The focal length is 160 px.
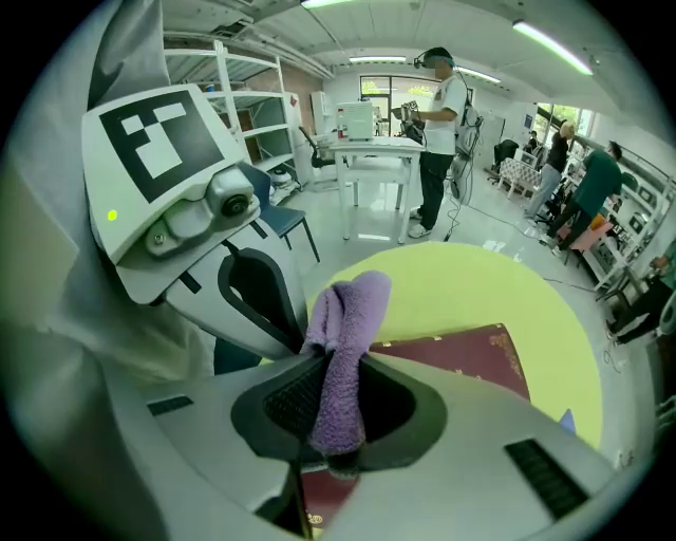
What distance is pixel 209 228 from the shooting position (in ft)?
0.247

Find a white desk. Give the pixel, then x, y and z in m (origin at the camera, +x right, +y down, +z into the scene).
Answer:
(370,153), at (0.180, -0.769, 0.880)

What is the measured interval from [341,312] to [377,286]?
3.2cm

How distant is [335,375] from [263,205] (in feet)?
4.008

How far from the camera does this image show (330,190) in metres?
2.247

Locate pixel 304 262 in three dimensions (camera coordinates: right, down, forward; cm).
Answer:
(-32.3, -8.6, 134.2)

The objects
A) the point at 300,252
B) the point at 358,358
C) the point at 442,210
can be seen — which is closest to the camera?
the point at 358,358

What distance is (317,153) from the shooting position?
2.044m

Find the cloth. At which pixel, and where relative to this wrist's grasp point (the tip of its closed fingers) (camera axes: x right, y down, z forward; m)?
(343, 338), offset (0.008, -0.011, -0.010)

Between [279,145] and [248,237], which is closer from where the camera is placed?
[248,237]

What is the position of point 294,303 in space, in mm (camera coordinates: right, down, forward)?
(-39, 25, 124)

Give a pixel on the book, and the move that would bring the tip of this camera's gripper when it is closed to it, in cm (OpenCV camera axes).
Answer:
(454, 354), offset (10.5, 1.8, 0.6)

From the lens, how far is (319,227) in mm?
1650

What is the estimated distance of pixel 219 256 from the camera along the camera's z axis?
0.086 meters

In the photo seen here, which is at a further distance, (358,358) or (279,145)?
(279,145)

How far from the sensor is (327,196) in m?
2.136

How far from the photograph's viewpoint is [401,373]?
0.216 ft

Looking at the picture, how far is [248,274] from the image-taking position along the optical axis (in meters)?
0.115

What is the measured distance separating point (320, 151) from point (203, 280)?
2655 millimetres

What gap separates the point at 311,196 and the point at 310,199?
114 millimetres
